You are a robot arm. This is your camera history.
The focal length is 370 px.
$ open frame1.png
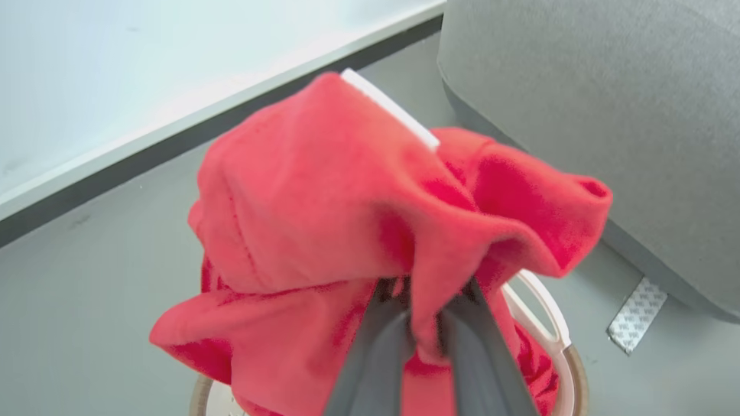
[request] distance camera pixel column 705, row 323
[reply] roughly 45.3cm
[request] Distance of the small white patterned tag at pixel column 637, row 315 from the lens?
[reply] roughly 46.6cm
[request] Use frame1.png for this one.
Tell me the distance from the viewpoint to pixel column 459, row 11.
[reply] roughly 46.8cm
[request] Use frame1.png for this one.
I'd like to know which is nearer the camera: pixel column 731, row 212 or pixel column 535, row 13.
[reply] pixel column 731, row 212
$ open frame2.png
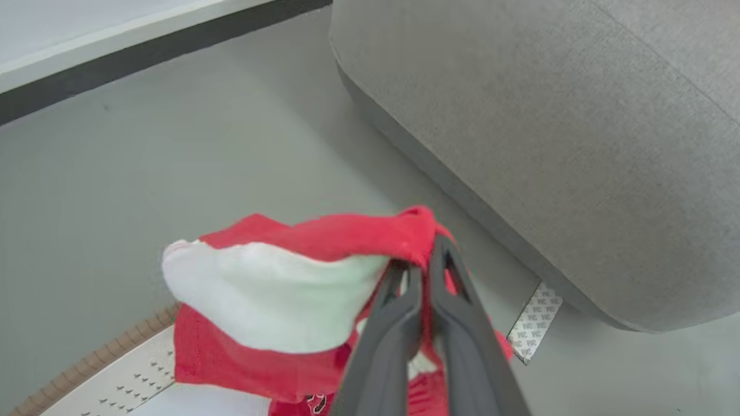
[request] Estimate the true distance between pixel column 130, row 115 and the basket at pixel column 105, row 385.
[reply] roughly 38.0cm
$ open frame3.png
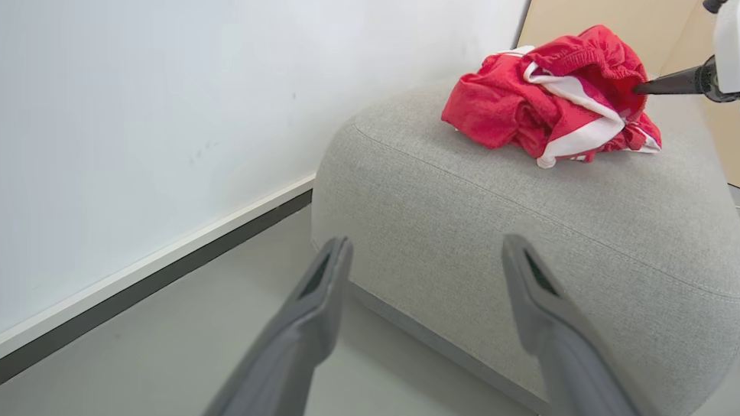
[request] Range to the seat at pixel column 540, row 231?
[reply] roughly 38.3cm
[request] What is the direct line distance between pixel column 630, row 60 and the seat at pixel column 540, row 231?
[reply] roughly 22.2cm
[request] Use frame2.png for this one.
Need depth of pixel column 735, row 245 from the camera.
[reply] roughly 26.5cm
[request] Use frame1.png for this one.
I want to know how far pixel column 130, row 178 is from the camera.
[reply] roughly 60.4cm
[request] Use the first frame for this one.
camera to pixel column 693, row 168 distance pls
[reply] roughly 31.6cm
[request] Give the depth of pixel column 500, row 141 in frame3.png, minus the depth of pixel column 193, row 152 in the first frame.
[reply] -20.8cm
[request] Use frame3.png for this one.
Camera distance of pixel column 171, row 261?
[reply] roughly 63.7cm
